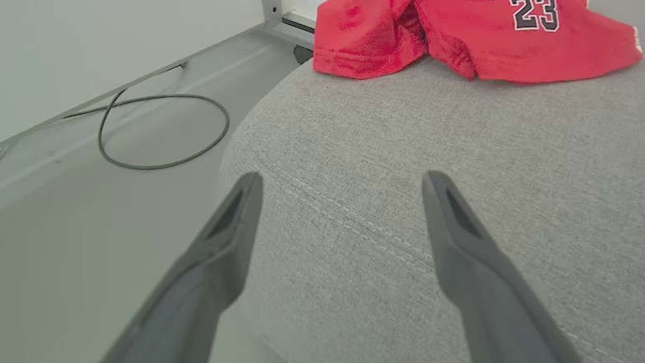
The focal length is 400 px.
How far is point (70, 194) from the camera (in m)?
0.68
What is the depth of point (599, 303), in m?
0.19
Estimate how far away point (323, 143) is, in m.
0.27
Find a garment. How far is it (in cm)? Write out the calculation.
Position in the image: (498, 19)
Edges: (317, 18), (609, 18)
Size in the image = 609 − 317 = 292 px
True size ≈ 21.9 cm
Depth = focal length × true size ÷ size in the image = 400 × 21.9 ÷ 292 = 30.0 cm
